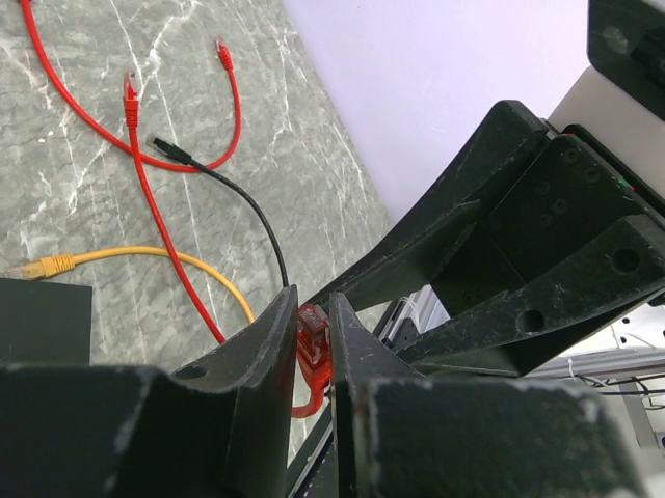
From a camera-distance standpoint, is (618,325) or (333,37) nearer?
(618,325)

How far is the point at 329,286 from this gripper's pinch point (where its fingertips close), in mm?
23

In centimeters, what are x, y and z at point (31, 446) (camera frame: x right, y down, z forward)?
(-2.2, 1.5, 3.0)

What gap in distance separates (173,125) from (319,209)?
0.239 metres

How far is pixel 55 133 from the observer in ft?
1.051

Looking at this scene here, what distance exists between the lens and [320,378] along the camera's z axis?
15.3 cm

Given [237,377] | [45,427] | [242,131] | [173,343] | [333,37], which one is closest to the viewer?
[45,427]

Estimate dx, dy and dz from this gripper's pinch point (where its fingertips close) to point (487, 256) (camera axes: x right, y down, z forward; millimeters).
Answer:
(75, -15, 29)

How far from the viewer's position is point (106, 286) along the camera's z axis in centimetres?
31.5

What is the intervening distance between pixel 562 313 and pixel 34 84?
0.395m

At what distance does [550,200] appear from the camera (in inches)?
5.94

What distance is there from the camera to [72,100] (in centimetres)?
33.6

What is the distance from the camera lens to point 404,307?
2.263 ft

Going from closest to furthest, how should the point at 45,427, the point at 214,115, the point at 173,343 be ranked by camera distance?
the point at 45,427
the point at 173,343
the point at 214,115

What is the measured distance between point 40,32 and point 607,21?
0.407 m

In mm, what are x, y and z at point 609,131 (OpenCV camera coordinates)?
(100, -43, 145)

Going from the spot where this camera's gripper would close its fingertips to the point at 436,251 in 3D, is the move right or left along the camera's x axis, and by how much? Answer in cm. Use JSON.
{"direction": "right", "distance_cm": 5.2}

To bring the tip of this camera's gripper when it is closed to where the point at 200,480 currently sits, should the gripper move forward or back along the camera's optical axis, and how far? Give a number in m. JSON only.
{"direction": "back", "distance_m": 0.100}

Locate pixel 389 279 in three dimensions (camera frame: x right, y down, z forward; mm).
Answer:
(25, 12, 179)

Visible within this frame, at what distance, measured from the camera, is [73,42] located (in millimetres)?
359

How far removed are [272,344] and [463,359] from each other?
0.304 feet

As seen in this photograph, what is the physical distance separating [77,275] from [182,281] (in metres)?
0.088

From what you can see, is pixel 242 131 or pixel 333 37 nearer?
pixel 242 131

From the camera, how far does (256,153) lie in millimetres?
517

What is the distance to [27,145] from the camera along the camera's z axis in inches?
11.86

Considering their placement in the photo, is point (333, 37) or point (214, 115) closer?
point (214, 115)

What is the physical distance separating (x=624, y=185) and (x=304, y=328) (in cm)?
11.9
